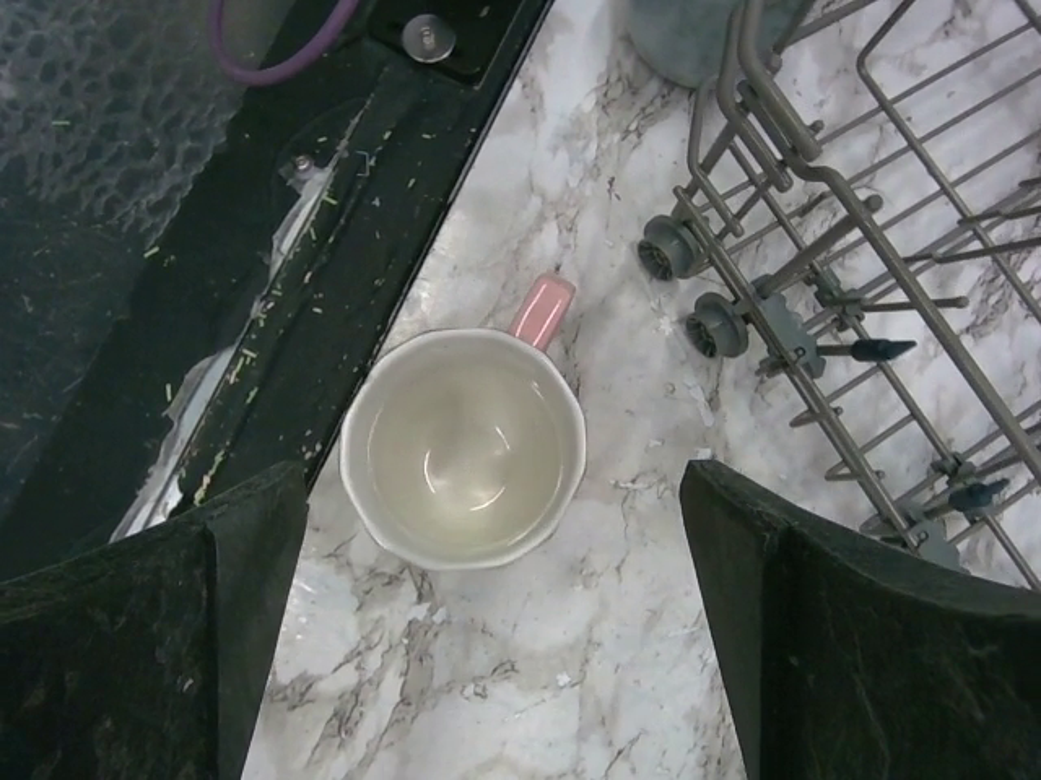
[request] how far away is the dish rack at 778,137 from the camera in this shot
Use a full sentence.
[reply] The photo places the dish rack at 778,137 at a depth of 20.2cm.
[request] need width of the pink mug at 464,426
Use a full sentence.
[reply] To grasp the pink mug at 464,426, the gripper must open about 8.0cm.
